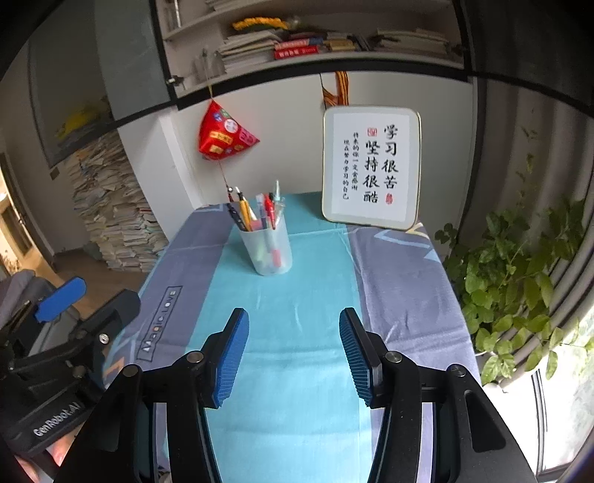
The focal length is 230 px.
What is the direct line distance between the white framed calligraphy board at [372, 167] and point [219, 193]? 25.1 in
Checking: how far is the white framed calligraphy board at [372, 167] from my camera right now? 15.6 in
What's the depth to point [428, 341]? 9.5 in
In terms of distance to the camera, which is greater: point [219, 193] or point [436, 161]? Point [219, 193]
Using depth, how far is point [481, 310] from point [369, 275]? 15.1 in
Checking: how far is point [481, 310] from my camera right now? 16.8 in
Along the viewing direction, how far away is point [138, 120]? 22.7 in
